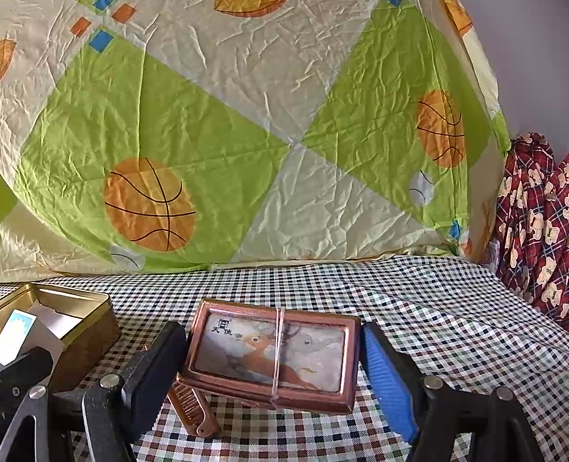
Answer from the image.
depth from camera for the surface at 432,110 17.3 in
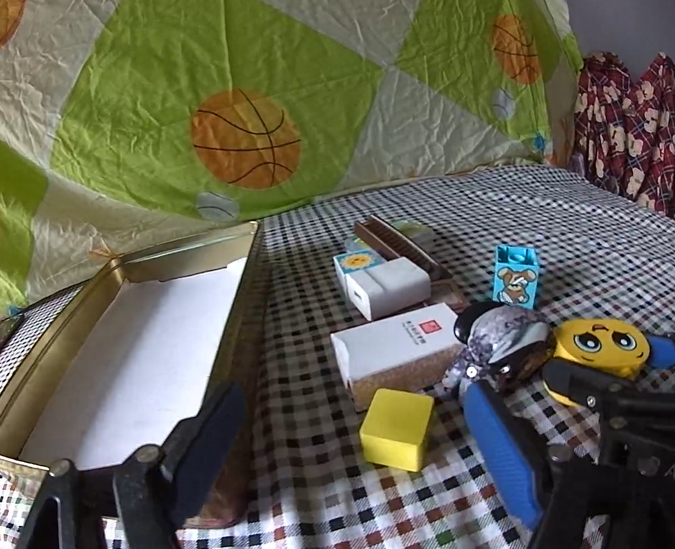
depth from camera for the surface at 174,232 19.1 in
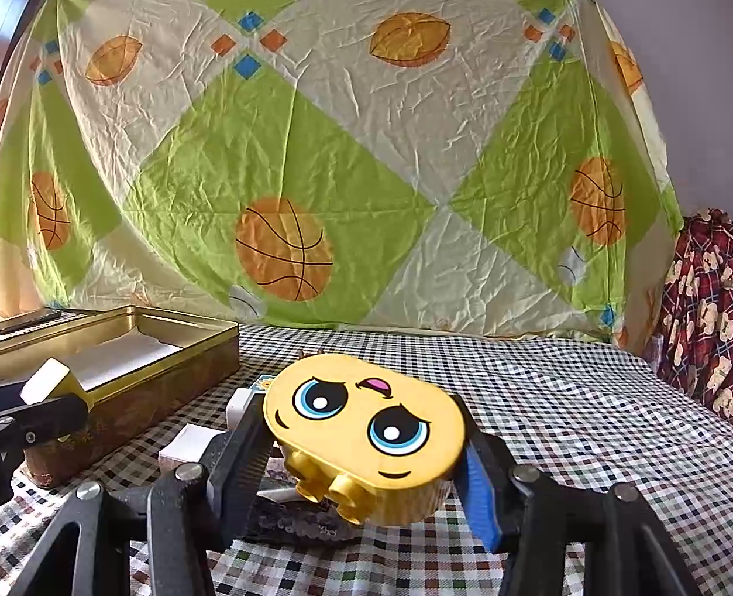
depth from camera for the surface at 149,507 2.2 in
